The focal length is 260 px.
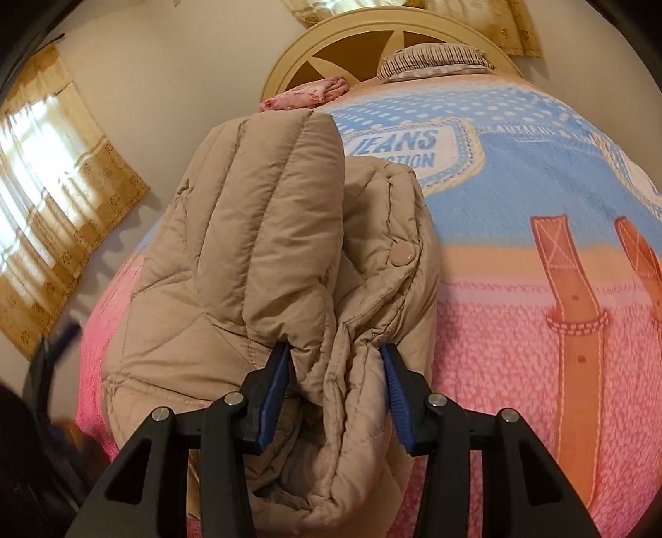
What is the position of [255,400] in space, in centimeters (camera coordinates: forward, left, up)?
(7.2, 2.5, -3.7)

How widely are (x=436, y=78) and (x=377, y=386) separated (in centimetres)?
131.8

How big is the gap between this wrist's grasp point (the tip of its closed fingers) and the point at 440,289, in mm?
111

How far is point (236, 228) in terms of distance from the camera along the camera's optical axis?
0.101 meters

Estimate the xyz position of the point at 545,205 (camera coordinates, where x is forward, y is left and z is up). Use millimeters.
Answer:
(195, -230, 85)

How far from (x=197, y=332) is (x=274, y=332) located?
40mm

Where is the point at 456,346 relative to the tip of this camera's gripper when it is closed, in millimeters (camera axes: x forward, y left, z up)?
(29, -84, -6)

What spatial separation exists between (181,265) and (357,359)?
0.377 feet

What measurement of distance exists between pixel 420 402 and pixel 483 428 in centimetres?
2.3

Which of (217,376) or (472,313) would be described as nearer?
(217,376)

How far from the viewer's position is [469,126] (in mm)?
348

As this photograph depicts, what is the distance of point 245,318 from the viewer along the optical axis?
0.340 ft

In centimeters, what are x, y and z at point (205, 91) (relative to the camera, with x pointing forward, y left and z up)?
(155.2, 113.6, 171.3)

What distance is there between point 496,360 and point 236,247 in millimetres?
167

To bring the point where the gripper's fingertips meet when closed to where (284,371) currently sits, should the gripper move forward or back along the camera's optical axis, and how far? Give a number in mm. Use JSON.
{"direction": "back", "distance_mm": 37}

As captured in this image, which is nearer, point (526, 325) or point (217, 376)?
point (217, 376)

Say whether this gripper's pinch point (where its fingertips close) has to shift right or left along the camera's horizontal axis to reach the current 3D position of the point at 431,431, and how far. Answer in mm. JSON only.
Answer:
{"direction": "right", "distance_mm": 27}

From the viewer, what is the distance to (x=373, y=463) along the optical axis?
0.074 metres

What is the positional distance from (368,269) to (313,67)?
1814mm

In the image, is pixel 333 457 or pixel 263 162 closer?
pixel 333 457

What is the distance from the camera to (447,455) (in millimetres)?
49

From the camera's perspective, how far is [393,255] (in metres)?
0.120

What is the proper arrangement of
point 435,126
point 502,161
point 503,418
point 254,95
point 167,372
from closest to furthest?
point 503,418 < point 167,372 < point 502,161 < point 435,126 < point 254,95

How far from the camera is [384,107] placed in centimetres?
61.3

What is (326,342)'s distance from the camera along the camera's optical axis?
0.101 m

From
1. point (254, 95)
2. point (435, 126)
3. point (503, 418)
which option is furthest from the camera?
point (254, 95)

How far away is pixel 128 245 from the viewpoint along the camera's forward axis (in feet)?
4.394
